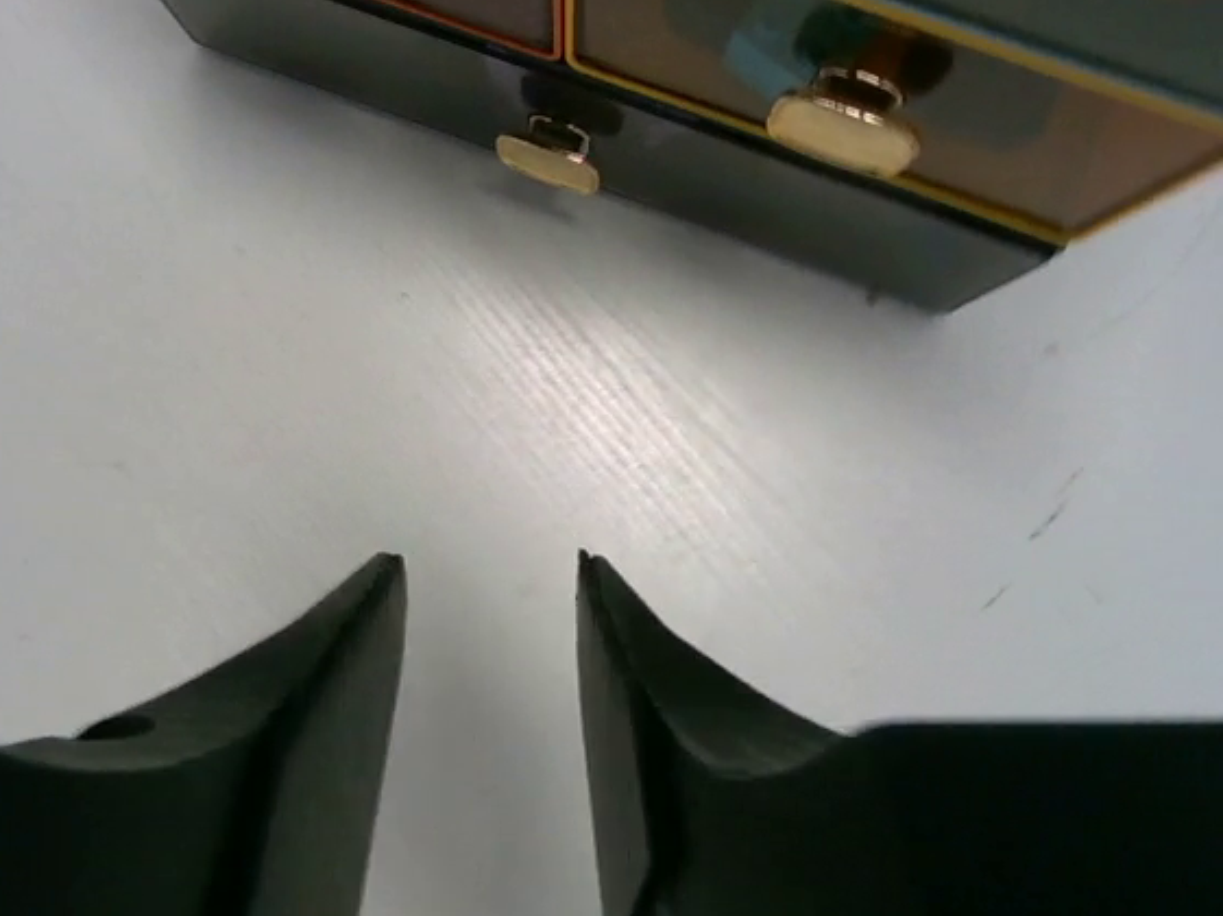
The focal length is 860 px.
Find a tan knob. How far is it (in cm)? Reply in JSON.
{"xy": [552, 151], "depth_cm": 29.4}
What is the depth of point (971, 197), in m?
0.247
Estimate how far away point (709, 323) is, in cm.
34.2
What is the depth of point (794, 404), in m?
0.339
